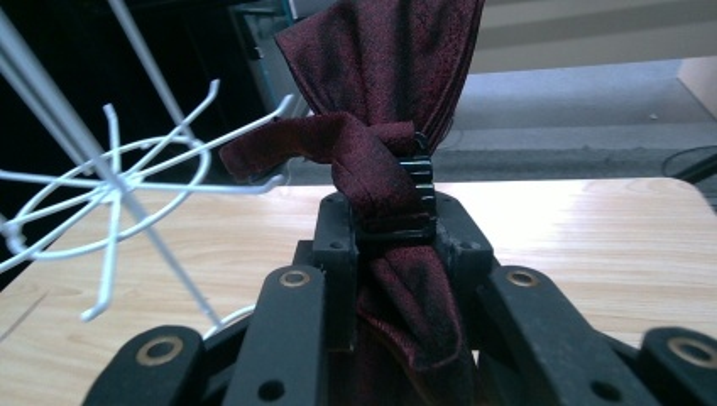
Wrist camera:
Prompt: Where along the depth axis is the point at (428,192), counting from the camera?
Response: 9.4 centimeters

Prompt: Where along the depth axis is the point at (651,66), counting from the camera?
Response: 178.0 centimeters

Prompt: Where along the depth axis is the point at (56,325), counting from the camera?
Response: 40.6 centimeters

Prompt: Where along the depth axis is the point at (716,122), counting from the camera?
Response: 139.8 centimeters

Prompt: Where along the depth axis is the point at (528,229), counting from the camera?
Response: 37.7 centimeters

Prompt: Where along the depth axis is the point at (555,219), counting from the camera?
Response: 38.0 centimeters

